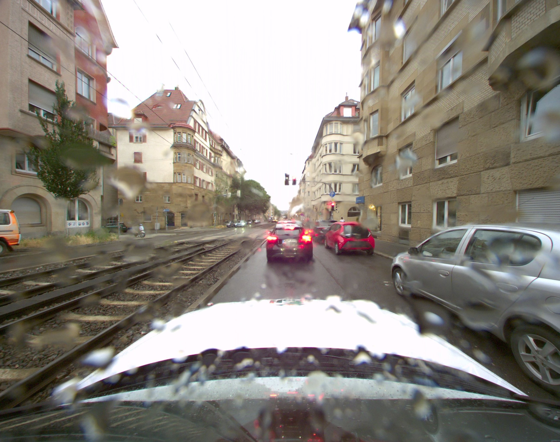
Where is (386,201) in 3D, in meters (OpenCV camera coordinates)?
(6.87, -1.21, 14.03)

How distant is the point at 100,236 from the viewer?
13497 mm

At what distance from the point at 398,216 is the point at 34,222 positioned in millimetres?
23526

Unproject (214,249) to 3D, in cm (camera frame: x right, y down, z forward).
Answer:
(-377, 159, 1146)

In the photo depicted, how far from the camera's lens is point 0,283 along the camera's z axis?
5.11 m

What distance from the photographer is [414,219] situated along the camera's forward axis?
1098 cm

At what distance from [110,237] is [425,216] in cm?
1919

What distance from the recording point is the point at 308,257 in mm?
7695

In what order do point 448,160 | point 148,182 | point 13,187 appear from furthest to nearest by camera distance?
point 148,182 > point 13,187 > point 448,160

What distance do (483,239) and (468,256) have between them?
0.31 meters

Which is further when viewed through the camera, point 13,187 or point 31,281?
point 13,187

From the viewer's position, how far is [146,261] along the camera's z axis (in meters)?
7.97

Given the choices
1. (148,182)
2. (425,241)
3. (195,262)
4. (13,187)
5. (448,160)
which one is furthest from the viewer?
(148,182)

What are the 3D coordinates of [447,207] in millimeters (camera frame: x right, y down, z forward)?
(6991, -507, 8975)

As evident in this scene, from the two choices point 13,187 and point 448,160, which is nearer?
point 448,160

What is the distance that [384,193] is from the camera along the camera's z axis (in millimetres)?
14333

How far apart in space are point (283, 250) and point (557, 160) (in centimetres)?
768

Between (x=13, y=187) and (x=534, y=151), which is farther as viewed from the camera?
(x=13, y=187)

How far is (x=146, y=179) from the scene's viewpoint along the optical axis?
34.5 meters

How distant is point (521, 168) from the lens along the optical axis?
236 inches

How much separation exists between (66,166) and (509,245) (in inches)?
684

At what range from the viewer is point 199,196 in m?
39.4

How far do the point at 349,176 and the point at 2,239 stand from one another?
114 ft
